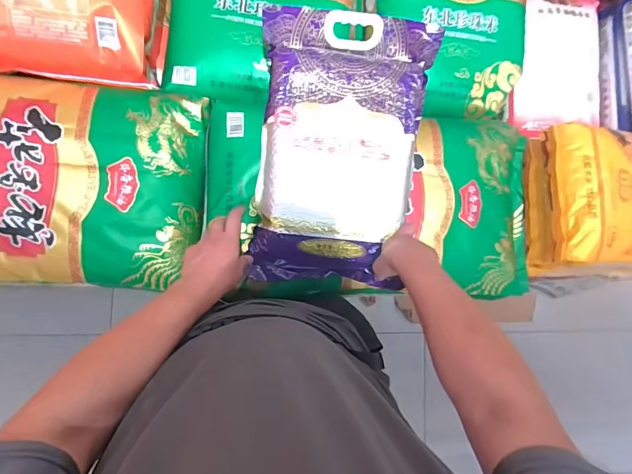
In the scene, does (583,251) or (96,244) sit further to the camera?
(583,251)

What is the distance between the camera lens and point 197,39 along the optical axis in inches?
28.73

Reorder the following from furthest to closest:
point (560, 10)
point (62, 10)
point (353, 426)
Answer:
point (560, 10)
point (62, 10)
point (353, 426)

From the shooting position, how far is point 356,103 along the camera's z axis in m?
0.653

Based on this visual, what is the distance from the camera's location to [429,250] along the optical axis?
61.1cm

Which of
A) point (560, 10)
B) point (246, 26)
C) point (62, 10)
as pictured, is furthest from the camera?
point (560, 10)

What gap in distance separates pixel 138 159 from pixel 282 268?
1.038 feet

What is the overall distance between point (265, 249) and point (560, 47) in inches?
37.45

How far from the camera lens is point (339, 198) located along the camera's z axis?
0.657 metres

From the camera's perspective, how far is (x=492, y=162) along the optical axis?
77.5 centimetres

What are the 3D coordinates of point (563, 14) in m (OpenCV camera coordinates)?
(0.632, -0.570, 0.979)

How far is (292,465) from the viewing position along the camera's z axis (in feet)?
0.837

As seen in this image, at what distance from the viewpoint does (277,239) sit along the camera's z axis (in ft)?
2.114

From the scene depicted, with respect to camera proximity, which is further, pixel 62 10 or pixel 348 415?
pixel 62 10

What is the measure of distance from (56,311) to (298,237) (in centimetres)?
192.3

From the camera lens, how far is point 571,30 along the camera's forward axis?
989mm

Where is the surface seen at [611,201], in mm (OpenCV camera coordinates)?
(559, -67, 730)

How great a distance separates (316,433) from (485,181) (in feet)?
2.091

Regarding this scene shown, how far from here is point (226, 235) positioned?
23.28 inches

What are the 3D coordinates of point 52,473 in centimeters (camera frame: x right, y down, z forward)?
(-18.7, 16.8, 27.3)

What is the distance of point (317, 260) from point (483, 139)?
0.430 meters

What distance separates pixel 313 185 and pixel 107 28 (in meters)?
0.442

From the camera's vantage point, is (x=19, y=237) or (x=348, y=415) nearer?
(x=348, y=415)
